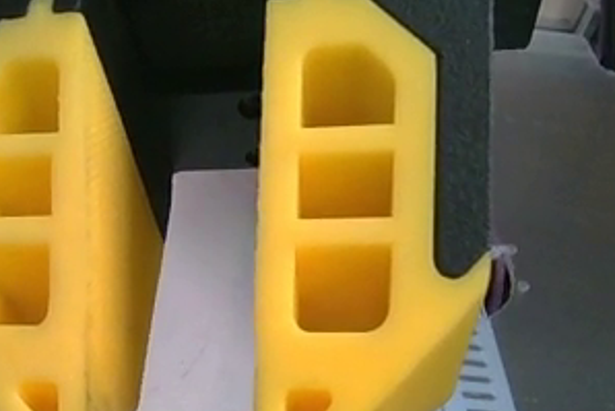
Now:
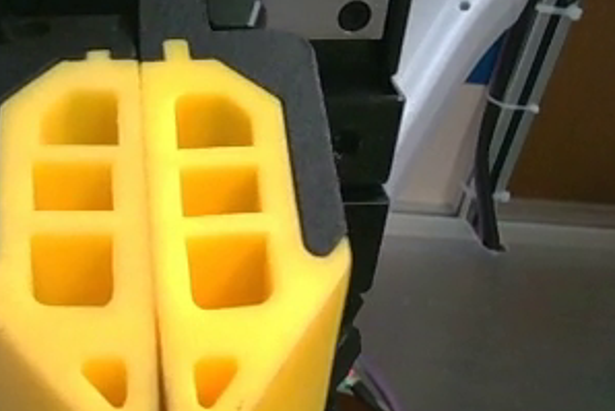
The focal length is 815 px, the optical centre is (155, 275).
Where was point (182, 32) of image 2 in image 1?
moved
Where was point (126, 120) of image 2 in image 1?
moved
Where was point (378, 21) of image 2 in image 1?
moved
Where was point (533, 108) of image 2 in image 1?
out of view
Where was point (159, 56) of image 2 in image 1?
moved
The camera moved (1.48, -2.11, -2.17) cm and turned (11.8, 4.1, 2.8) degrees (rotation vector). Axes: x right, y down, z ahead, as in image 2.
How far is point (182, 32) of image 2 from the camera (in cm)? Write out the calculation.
Same point in image 1: it moved, so can't triangulate
Depth by eye ≈ 12.1 cm
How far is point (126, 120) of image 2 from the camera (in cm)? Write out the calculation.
Same point in image 1: it moved, so can't triangulate
Depth by eye ≈ 11.1 cm
